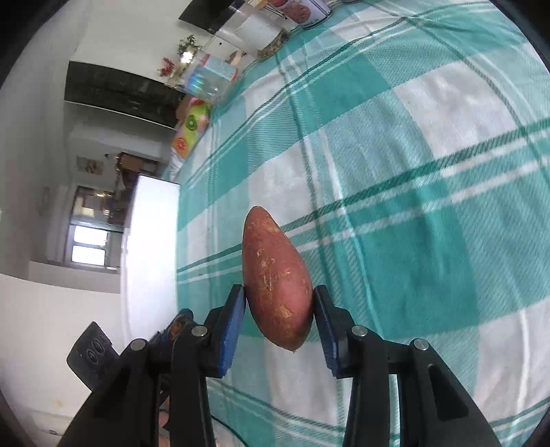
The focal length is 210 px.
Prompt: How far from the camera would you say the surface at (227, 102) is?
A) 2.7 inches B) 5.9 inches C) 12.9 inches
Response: C

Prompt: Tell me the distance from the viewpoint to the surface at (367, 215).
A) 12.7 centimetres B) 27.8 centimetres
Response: A

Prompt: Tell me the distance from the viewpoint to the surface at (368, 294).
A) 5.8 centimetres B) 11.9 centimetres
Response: B

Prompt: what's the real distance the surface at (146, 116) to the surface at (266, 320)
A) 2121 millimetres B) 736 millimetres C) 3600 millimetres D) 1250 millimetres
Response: C

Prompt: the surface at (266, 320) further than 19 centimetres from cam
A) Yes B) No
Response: B

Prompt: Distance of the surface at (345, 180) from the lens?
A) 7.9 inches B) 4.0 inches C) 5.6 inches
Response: C

